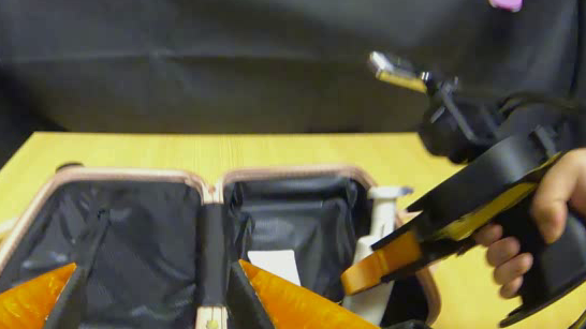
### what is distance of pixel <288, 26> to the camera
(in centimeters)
Around 55.7 cm.

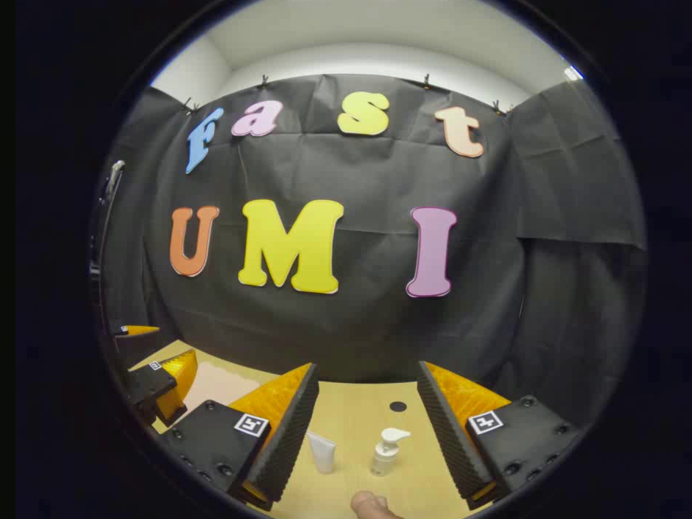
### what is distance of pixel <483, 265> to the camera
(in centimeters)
Around 69.3 cm.

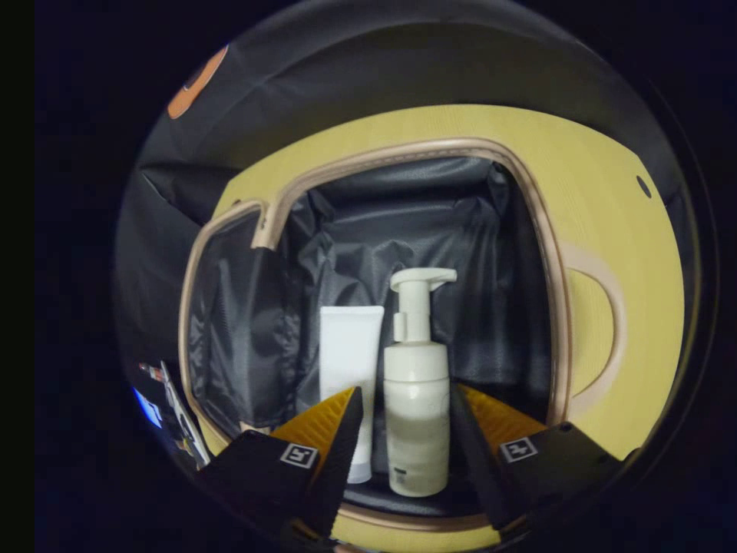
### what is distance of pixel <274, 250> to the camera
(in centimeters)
Around 21.5 cm.

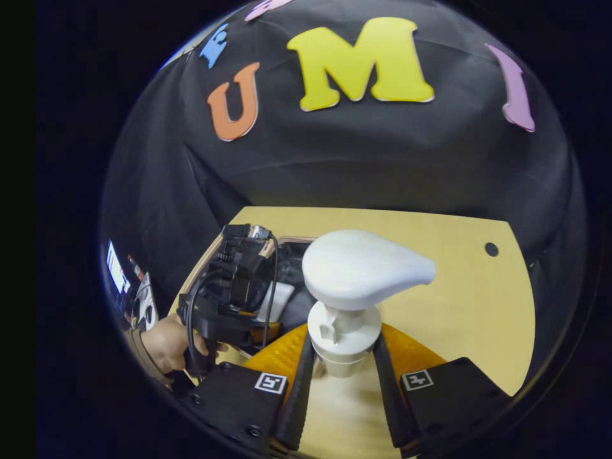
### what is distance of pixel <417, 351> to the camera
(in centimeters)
Around 8.0 cm.

